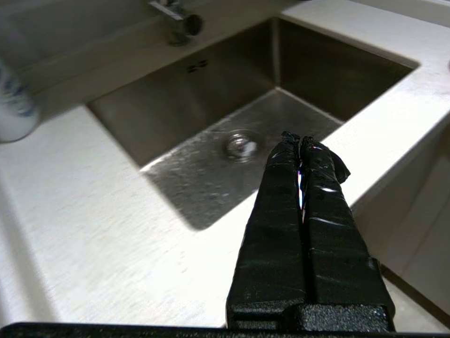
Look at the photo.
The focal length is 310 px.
**Compared to 0.2 m, is the drain wider? Yes or no?**
No.

